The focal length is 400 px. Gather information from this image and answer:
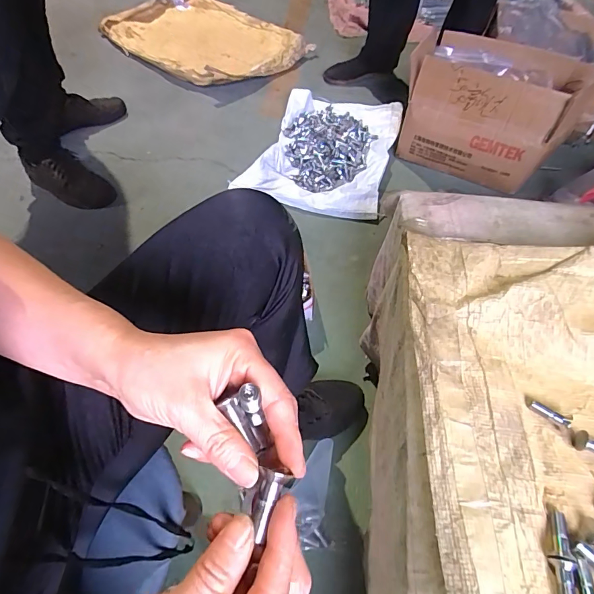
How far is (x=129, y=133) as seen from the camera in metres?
1.212

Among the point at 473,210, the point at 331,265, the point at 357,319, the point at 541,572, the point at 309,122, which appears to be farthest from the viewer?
the point at 309,122

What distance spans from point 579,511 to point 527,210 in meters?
0.389

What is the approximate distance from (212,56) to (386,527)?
1.670 metres

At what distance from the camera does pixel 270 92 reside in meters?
1.394

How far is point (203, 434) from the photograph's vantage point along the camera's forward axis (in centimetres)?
20.7

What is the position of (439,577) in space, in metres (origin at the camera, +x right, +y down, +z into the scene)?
(0.113, 0.222, 0.322)

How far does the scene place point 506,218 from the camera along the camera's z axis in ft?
1.822

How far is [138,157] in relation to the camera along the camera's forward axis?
113.8 cm

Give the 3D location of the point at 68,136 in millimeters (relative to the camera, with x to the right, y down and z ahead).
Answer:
(-669, -472, 1150)

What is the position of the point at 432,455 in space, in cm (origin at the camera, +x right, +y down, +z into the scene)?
(12.1, 14.1, 35.9)

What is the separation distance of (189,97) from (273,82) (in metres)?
0.306

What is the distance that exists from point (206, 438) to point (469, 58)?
1.168 metres

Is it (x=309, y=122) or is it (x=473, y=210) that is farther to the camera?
(x=309, y=122)

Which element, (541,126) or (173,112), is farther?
(173,112)

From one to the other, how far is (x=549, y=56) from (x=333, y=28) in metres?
1.131

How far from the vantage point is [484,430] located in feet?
1.214

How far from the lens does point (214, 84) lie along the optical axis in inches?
52.50

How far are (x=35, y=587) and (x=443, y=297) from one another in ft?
1.488

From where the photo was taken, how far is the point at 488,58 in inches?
39.62

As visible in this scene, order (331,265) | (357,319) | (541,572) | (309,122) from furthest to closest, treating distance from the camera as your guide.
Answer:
1. (309,122)
2. (331,265)
3. (357,319)
4. (541,572)

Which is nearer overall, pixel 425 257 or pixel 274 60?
pixel 425 257

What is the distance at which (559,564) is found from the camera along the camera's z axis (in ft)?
1.050
